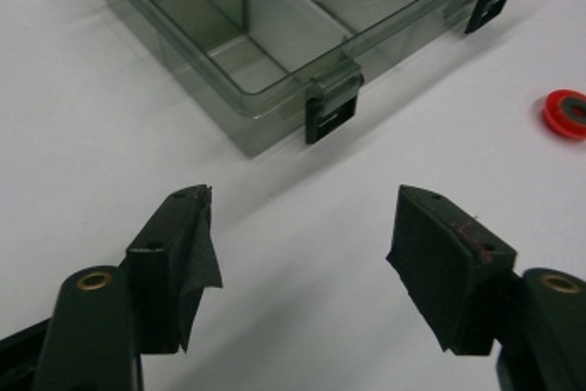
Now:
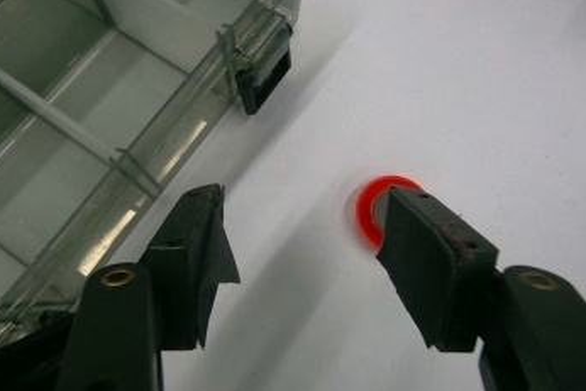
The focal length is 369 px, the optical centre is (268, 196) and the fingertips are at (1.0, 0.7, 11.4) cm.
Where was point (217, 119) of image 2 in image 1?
[438, 34]
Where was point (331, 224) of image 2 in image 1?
[519, 114]
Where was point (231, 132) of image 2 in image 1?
[449, 43]
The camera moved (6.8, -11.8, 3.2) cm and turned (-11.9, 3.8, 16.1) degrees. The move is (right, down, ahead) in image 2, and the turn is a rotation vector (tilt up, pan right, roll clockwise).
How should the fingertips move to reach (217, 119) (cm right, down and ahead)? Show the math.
Same point in image 1: (438, 34)
Lens distortion: small
Corrected for the turn = (438, 34) rotated by (11.9, -3.8, -16.1) degrees = (362, -106)
Parallax in y = -106 - 119 = -225 px
Pixels from centre = -106 - 196 = -302 px
Depth = (focal length × move down - pixels from centre × move ahead) / parallax = (369 × (-11.8) - (-302) × 3.2) / (-225) = (-4354.2 - (-966.4)) / (-225) = -3387.8 / (-225) = 15.1 cm
Right of the camera = (x - centre x) × depth / focal length = (217 - 268) × 15.1 / 369 = -2.1 cm
Down from the camera = (y - centre y) × depth / focal length = (119 - 196) × 15.1 / 369 = -3.2 cm
Offset = (right, down, depth) - fingertips = (-2.1, -3.2, 15.1) - (1.0, 0.7, 11.4) = (-3.1, -3.9, 3.7) cm
Between the fingers? no
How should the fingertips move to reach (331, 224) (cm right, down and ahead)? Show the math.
Same point in image 1: (519, 114)
Lens distortion: small
Corrected for the turn = (519, 114) rotated by (11.9, -3.8, -16.1) degrees = (461, -34)
Parallax in y = -34 - 224 = -258 px
Pixels from centre = -34 - 196 = -230 px
Depth = (focal length × move down - pixels from centre × move ahead) / parallax = (369 × (-11.8) - (-230) × 3.2) / (-258) = (-4354.2 - (-736)) / (-258) = -3618.2 / (-258) = 14.0 cm
Right of the camera = (x - centre x) × depth / focal length = (331 - 268) × 14.0 / 369 = 2.4 cm
Down from the camera = (y - centre y) × depth / focal length = (224 - 196) × 14.0 / 369 = 1.1 cm
Offset = (right, down, depth) - fingertips = (2.4, 1.1, 14.0) - (1.0, 0.7, 11.4) = (1.4, 0.4, 2.6) cm
Between the fingers? no
